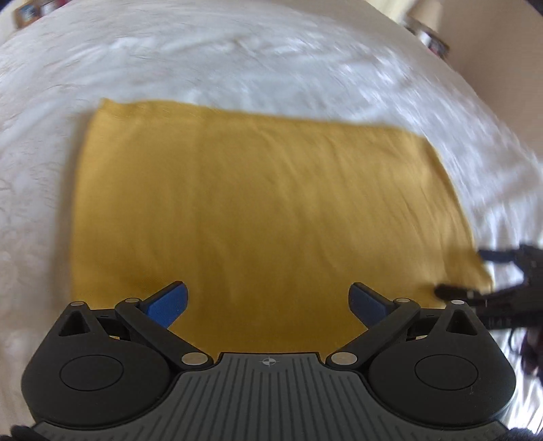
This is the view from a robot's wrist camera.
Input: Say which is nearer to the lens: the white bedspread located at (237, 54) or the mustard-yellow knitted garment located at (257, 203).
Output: the mustard-yellow knitted garment
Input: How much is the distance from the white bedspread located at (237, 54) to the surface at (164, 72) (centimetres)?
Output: 11.8 centimeters
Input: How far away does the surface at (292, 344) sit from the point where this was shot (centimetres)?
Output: 14.5 centimeters
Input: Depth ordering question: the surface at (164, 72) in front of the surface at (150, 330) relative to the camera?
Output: no
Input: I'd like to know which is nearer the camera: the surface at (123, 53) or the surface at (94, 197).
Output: the surface at (94, 197)
